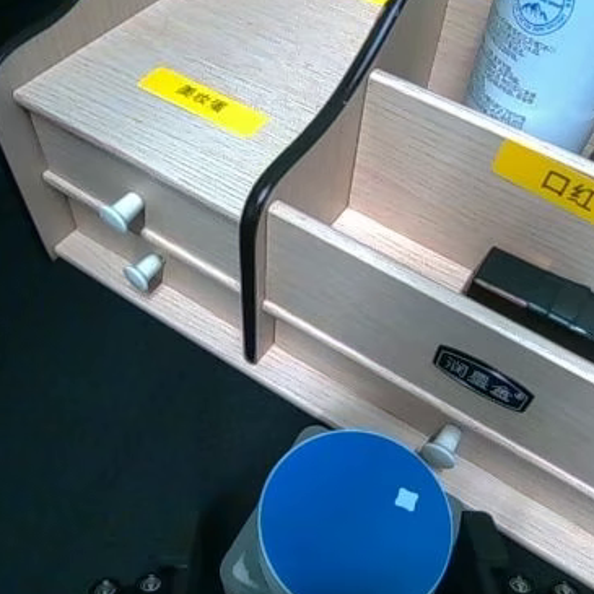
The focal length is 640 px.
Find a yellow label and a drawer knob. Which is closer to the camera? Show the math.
Yellow label: at (573, 192), depth ~ 19.2 cm
Drawer knob: at (443, 445), depth ~ 22.1 cm
Comparison: 19.2 < 22.1
Closer: yellow label
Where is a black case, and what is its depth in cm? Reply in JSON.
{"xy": [589, 324], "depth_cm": 20.4}
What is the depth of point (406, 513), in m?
0.18
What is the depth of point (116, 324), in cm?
26.9
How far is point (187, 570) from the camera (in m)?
0.14
